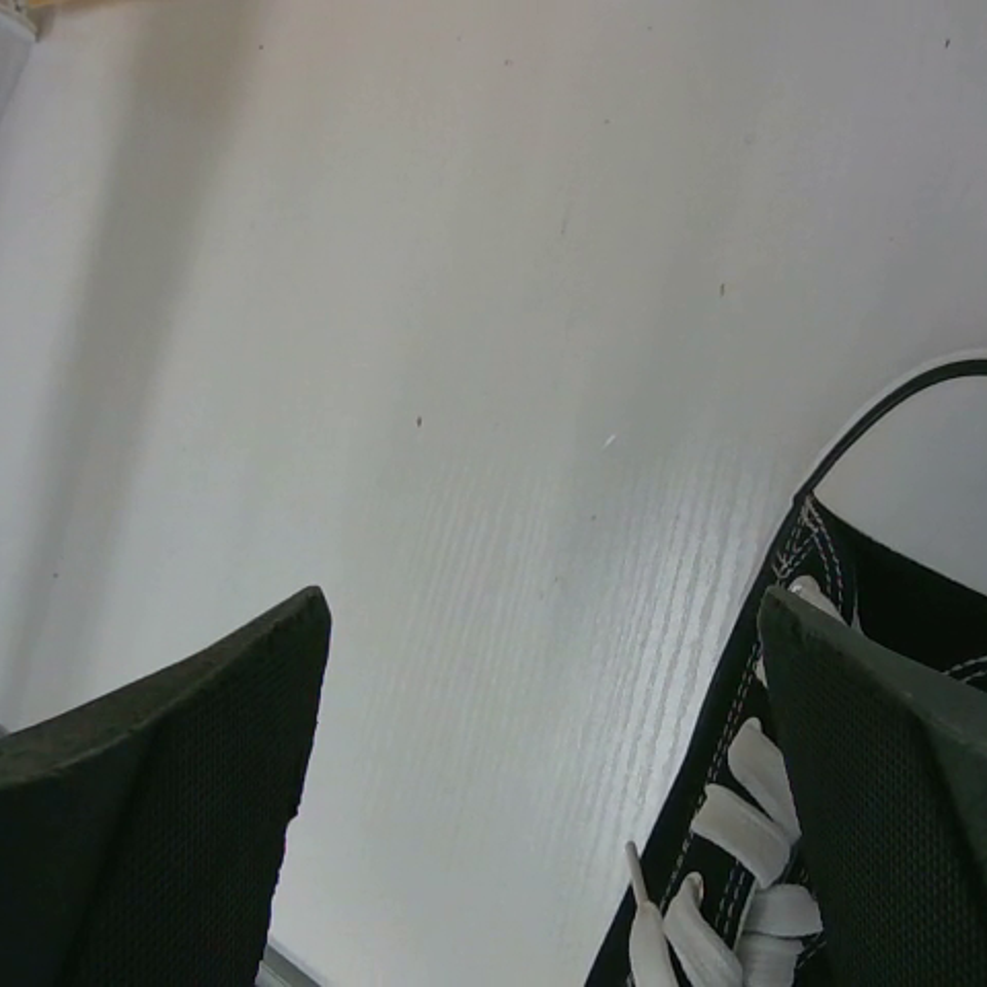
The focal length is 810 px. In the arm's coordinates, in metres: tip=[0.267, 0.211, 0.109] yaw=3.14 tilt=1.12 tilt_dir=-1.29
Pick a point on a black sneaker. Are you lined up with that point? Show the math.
Black sneaker: pixel (977, 525)
Spot straight below the gripper: (716, 616)
Offset right in the picture ≈ 0.071 m
Offset up in the picture ≈ 0.016 m
Picture right, in the arm's axes = (cos(yaw), sin(yaw)) = (cos(3.14), sin(3.14)) = (-1.000, 0.002)
Picture up, in the arm's axes = (-sin(yaw), cos(yaw)) = (-0.002, -1.000)
Move = offset right * picture right + offset up * picture up = 0.071 * (-1.000, 0.002) + 0.016 * (-0.002, -1.000) = (-0.071, -0.016) m
Target = tip + move = (0.267, 0.211) + (-0.071, -0.016) = (0.196, 0.195) m
Distance to move = sqrt((-0.071)^2 + (-0.016)^2) = 0.073 m
Lined up (within 0.02 m)? 0.073 >= 0.02, so no
